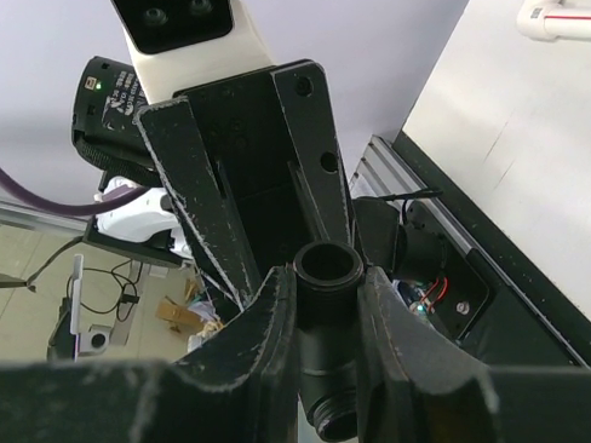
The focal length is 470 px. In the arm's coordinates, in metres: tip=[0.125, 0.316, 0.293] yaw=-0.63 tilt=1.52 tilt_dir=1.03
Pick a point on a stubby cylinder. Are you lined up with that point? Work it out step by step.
Stubby cylinder: pixel (330, 269)
Where the gripper would land if lowered straight down: (331, 275)
Offset right in the image ≈ 0.005 m
Offset up in the image ≈ -0.001 m
Image right, in the arm's axes = (cos(yaw), sin(yaw)) = (cos(-0.63), sin(-0.63)) = (0.808, -0.589)
Image up, in the arm's axes = (-sin(yaw), cos(yaw)) = (0.589, 0.808)
Move = offset right × image right + offset up × image up = 0.005 × (0.808, -0.589) + (-0.001) × (0.589, 0.808) = (0.003, -0.004) m
New position = tip + move = (0.125, 0.316) + (0.003, -0.004) = (0.128, 0.312) m
Length of the move = √(0.003² + (-0.004)²) = 0.005 m
Lined up (within 0.02 m)? 0.005 < 0.02, so yes
